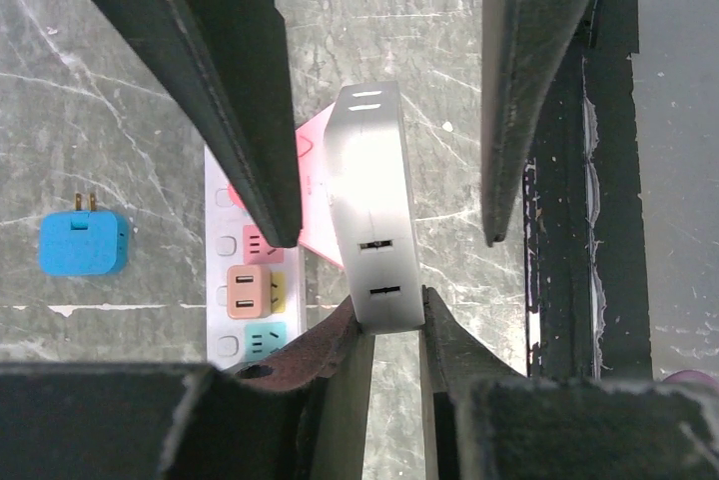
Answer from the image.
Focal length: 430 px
> From the gripper's fingertips, which is farther away: the brown USB adapter at pixel (249, 277) or the white adapter at pixel (369, 190)?
the brown USB adapter
> Without moving the gripper, would the blue plug at pixel (84, 235) need to be moved left to get in line with it?
nope
> would the blue plug at pixel (84, 235) travel farther from the camera or closer to it on its way to the white adapter at pixel (369, 190)?
closer
